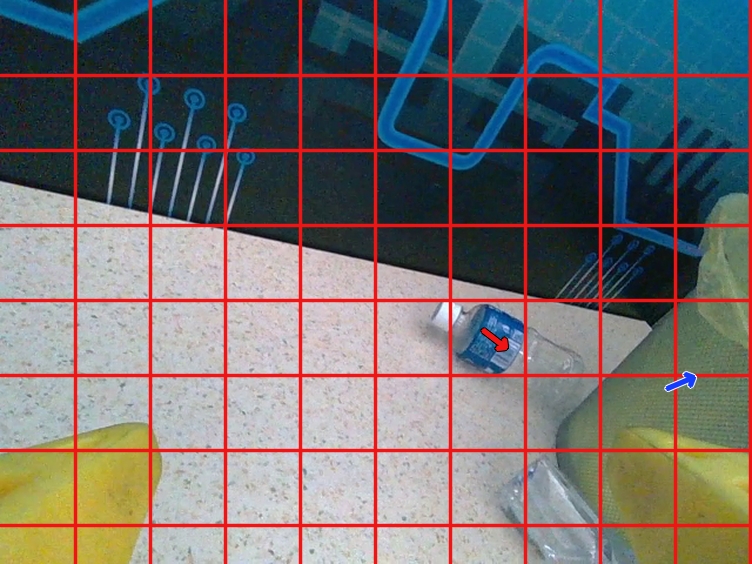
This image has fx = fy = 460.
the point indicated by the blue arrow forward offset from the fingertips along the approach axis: 20.1 cm.
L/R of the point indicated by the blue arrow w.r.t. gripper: Right.
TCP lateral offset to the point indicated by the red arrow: Right 12.3 cm.
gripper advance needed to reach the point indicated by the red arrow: 31.3 cm.
